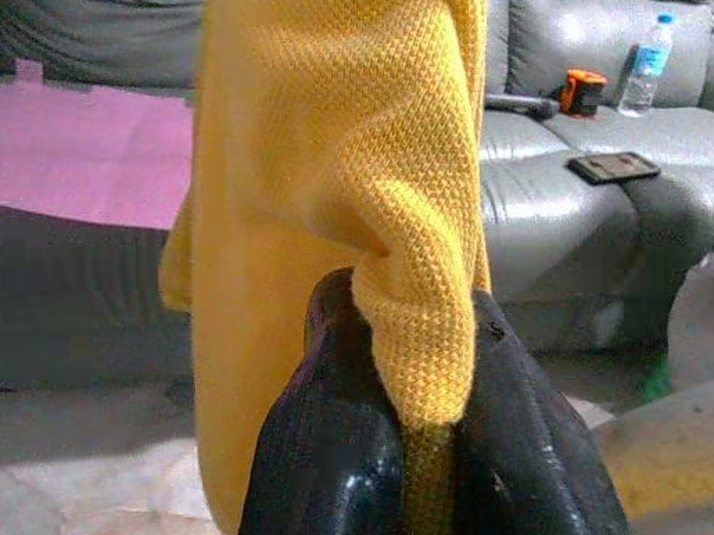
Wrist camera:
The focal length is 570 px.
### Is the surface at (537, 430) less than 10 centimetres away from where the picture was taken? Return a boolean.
true

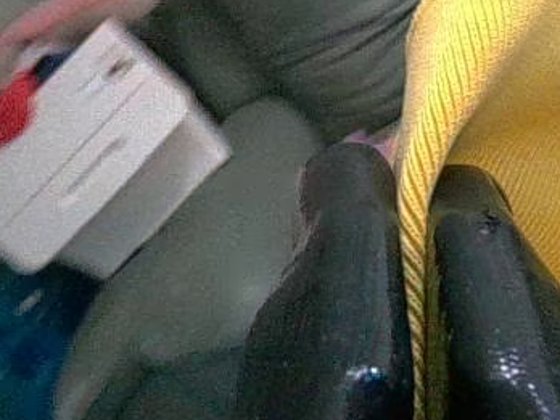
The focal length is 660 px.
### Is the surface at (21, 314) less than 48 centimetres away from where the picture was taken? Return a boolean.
false

